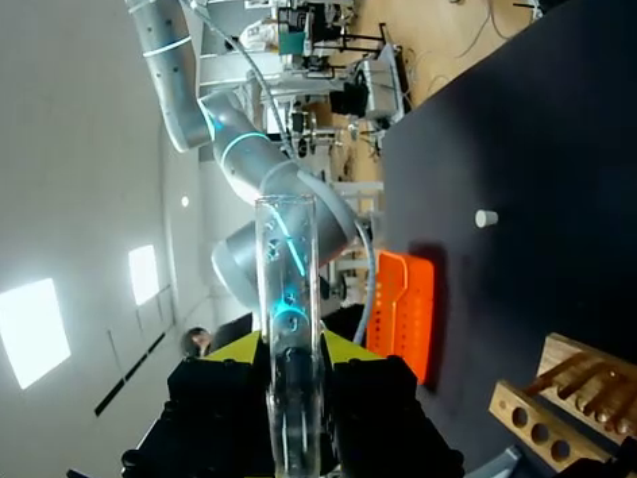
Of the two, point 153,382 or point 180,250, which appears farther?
point 180,250

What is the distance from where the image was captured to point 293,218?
10.3cm

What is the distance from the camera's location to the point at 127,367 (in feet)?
7.040

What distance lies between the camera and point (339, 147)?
4.517 metres

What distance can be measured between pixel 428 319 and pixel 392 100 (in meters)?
1.915

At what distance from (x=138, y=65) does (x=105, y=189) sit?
1.680 m

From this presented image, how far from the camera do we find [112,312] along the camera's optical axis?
6.809ft

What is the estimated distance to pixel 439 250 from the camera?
489 millimetres

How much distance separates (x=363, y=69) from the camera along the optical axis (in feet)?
6.441

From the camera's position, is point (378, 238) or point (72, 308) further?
point (378, 238)

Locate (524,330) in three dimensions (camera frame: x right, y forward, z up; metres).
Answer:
(0.254, 0.271, -0.113)

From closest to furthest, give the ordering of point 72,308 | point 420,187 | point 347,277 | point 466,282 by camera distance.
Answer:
point 466,282, point 420,187, point 72,308, point 347,277

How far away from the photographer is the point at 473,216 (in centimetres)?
38.3

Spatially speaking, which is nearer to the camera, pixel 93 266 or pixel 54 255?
pixel 54 255

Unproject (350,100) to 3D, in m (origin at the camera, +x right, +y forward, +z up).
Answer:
(0.277, 2.127, 1.113)

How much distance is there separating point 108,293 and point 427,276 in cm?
264.0

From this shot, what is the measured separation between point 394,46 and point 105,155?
9.060 ft

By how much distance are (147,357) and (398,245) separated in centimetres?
313.8

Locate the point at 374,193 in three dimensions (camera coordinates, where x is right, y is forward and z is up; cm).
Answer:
(57.5, 286.7, 45.5)

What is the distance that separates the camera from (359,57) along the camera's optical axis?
2.801 m

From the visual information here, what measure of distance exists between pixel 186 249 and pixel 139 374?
2.231 metres

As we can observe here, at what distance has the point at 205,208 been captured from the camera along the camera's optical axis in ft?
16.607

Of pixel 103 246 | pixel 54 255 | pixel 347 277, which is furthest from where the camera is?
pixel 347 277
